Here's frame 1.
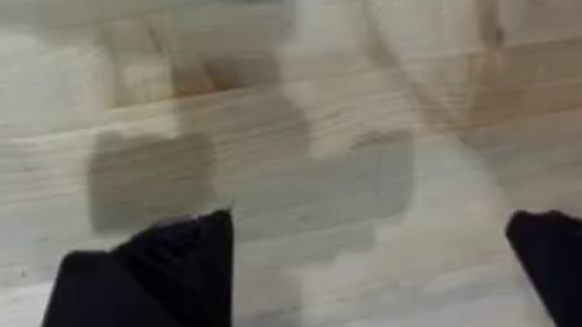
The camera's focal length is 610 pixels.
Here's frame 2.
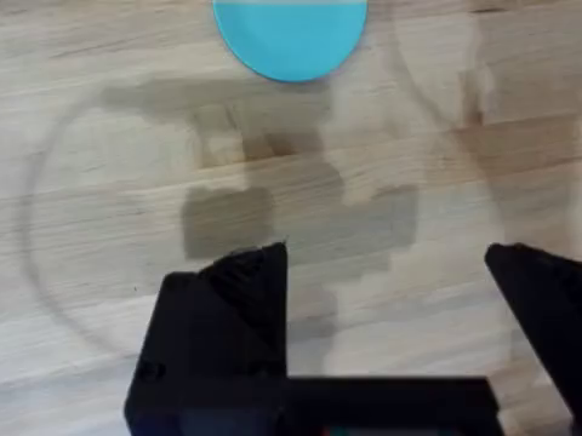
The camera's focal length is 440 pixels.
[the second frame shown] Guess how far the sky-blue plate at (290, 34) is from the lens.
0.329 m

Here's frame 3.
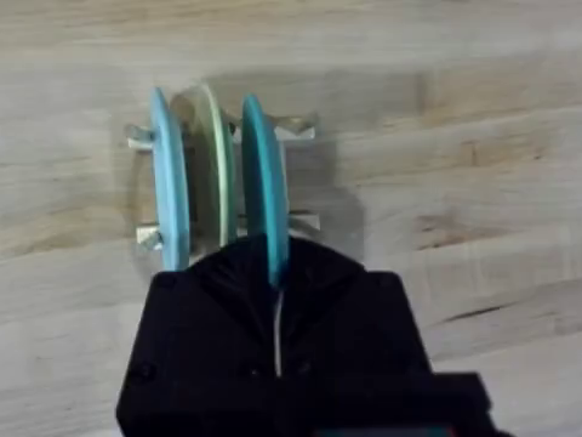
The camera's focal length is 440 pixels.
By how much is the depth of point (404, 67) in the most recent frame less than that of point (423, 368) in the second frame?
0.078 m

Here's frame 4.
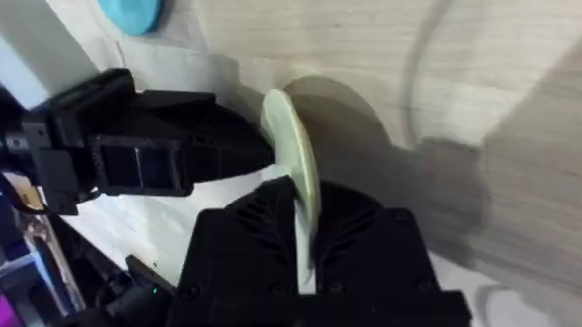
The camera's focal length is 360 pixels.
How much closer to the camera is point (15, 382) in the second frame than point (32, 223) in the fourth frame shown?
1.028 m

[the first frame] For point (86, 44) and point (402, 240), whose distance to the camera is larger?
point (402, 240)

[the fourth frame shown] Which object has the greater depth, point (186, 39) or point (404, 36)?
point (186, 39)

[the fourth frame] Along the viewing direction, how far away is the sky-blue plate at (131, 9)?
0.300 m

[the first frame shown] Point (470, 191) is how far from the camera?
0.399 m

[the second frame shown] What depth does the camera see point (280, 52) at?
0.330 m

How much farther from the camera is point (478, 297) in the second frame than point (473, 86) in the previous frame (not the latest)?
0.064 m

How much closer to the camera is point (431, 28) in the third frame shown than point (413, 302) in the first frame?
0.072 m

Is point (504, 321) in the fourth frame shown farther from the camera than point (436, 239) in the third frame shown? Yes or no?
no

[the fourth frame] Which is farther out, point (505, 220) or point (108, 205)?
point (108, 205)

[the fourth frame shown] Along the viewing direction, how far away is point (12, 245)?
1.968 m

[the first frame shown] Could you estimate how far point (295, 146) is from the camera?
0.364 m

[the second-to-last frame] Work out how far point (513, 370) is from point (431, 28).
0.277 m

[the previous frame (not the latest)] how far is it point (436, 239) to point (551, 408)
0.179 m

